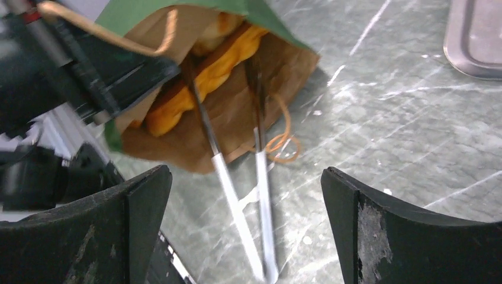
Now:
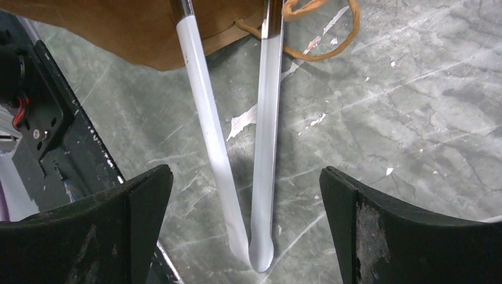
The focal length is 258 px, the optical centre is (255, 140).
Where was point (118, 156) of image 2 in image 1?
[167, 232]
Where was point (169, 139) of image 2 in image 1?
[202, 217]
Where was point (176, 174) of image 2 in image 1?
[208, 238]
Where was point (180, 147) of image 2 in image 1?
[209, 220]
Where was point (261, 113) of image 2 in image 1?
[255, 195]
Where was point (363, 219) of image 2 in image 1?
on the gripper
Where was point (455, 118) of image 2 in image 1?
hidden
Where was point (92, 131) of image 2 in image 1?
hidden
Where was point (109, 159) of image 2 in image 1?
[161, 235]
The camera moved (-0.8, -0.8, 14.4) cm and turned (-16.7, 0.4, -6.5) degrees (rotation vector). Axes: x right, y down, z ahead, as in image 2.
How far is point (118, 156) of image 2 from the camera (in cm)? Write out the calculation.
In image 1: (167, 232)
Lens distortion: small
With the camera's turn undone = (167, 232) rotated by (16.7, -0.4, 6.5) degrees = (164, 144)
Disparity in x = 164 - 118 = 46 px
Pixels from centre = 164 - 255 = -91 px
Depth = (focal length * move right - pixels from centre * move ahead) / disparity = (258 * (-0.8) - (-91) * 14.4) / 46 = (-206.4 - (-1310.4)) / 46 = 1104 / 46 = 24.0 cm
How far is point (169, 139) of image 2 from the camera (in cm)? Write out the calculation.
In image 1: (202, 217)
Lens distortion: small
With the camera's turn undone = (202, 217) rotated by (16.7, -0.4, 6.5) degrees = (198, 134)
Disparity in x = 198 - 169 = 29 px
Pixels from centre = 198 - 255 = -57 px
Depth = (focal length * move right - pixels from centre * move ahead) / disparity = (258 * (-0.8) - (-57) * 14.4) / 29 = (-206.4 - (-820.8)) / 29 = 614.4 / 29 = 21.2 cm
